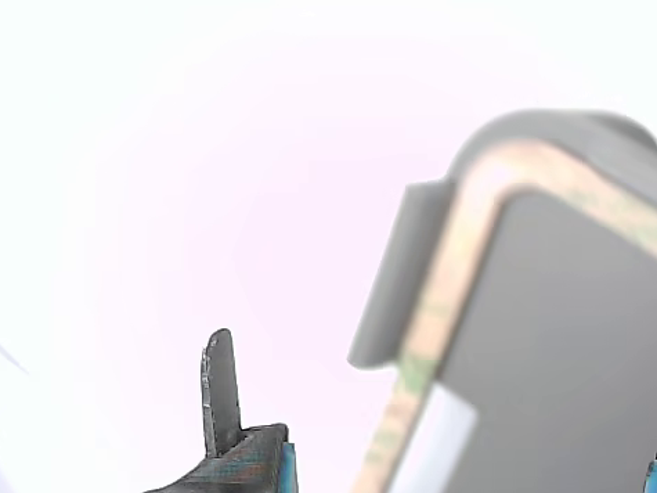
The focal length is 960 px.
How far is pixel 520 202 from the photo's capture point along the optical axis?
25.2cm

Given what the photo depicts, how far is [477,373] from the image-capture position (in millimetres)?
269

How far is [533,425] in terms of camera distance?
0.262 metres

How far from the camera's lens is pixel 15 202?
1.465 feet

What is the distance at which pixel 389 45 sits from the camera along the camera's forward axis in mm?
320

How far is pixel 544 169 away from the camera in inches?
9.67

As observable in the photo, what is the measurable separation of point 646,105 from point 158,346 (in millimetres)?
229

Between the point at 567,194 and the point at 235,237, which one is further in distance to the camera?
the point at 235,237

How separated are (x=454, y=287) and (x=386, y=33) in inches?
3.95

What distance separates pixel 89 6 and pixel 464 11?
18.2cm

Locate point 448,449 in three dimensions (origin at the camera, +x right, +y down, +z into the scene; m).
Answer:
(0.036, 0.061, 0.279)

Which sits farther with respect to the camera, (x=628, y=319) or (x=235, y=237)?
(x=235, y=237)

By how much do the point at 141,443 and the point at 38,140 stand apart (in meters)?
0.150

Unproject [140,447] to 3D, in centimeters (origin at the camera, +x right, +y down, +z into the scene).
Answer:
(-8.6, 9.1, 41.9)

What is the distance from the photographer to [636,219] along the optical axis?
234 millimetres

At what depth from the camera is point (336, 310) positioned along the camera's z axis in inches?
13.62

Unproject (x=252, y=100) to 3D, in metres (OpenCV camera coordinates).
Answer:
(-0.029, -0.055, 0.355)

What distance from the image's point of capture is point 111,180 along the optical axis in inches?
15.92

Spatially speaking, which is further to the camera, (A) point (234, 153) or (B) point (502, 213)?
(A) point (234, 153)

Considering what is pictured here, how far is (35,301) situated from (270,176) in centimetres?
16.2

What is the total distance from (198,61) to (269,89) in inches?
1.46
